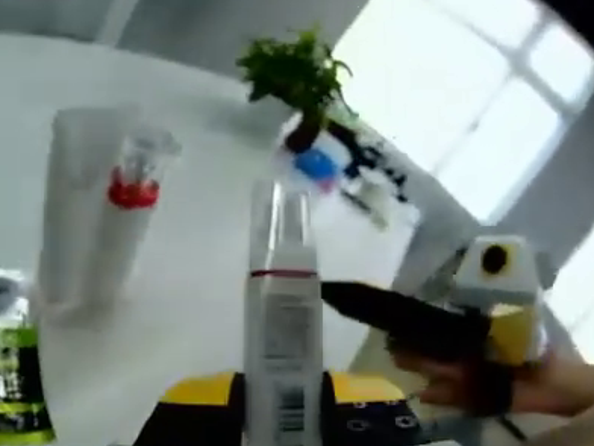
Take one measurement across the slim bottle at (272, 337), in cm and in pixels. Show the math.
True span: about 2.7 cm
Opposite edges: (244, 337), (322, 337)
Apparent span = 322 - 244 = 78 px
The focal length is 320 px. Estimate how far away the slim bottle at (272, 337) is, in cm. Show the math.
Depth = focal length * true span / apparent span = 320 * 2.7 / 78 = 11.1 cm
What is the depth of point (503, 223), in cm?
175.1
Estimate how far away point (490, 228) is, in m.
1.805
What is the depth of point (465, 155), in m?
1.824
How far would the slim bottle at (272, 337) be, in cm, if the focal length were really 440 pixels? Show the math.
Depth = focal length * true span / apparent span = 440 * 2.7 / 78 = 15.2 cm
